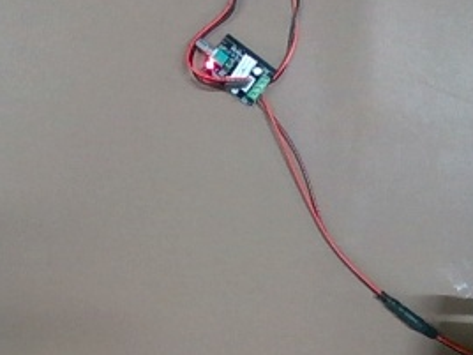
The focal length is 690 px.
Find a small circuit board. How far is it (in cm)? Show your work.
Pixel: (233, 62)
Edges: (215, 50), (264, 91)
Size in pixels = sqrt((264 - 215)**2 + (91 - 50)**2) = 64 px
Real size ~ 4.9 cm
Distance from the camera = focal length * real size / size in pixels = 690 * 4.9 / 64 = 52.8 cm
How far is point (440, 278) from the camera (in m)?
0.568
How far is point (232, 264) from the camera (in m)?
0.566
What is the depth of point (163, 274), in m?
0.567
